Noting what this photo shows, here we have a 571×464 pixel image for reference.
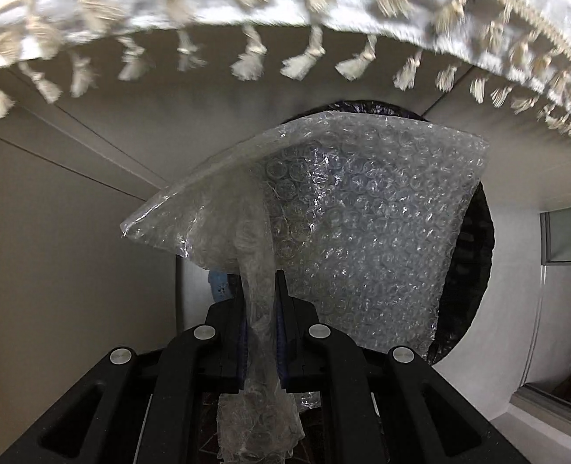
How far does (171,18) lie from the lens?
79mm

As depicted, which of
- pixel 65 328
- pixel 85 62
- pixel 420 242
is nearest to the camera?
pixel 85 62

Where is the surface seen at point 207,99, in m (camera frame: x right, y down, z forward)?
(-0.073, -0.127, 0.230)

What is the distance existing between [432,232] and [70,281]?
413mm

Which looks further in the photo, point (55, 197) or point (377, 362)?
point (55, 197)

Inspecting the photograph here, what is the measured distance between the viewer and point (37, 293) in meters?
0.213

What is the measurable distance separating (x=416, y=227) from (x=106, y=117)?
1.036 feet

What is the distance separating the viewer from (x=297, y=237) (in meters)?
0.127

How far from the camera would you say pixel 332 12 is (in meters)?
0.089

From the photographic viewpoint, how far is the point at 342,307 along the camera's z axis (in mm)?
137

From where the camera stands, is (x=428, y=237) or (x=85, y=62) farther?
(x=428, y=237)

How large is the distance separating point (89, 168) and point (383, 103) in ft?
1.308

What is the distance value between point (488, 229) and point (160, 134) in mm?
404

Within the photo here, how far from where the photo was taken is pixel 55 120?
0.699 feet

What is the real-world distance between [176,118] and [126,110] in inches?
2.25

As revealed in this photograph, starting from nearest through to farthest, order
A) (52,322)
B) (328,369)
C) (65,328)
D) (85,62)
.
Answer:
(328,369)
(85,62)
(52,322)
(65,328)

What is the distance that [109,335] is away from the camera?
38.6 cm

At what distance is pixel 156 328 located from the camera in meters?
0.606

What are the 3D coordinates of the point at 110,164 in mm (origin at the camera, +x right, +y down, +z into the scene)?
(-293, -111, 377)

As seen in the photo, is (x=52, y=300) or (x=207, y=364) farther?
(x=52, y=300)

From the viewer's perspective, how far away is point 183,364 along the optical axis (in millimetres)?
62

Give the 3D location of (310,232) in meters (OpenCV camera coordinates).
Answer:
(0.012, 0.000, 0.128)

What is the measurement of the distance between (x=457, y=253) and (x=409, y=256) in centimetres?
19.7
